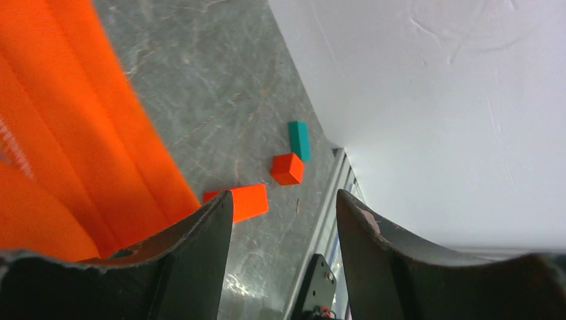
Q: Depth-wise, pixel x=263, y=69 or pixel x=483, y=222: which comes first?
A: pixel x=263, y=69
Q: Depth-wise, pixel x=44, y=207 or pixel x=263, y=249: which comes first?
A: pixel x=44, y=207
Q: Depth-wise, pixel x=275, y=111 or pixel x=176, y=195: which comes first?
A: pixel x=176, y=195
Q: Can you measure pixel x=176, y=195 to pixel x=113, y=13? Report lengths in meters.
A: 0.120
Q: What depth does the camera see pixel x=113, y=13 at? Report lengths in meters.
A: 0.178
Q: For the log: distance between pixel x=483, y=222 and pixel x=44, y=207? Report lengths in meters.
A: 0.616
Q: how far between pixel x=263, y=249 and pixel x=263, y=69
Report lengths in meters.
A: 0.192
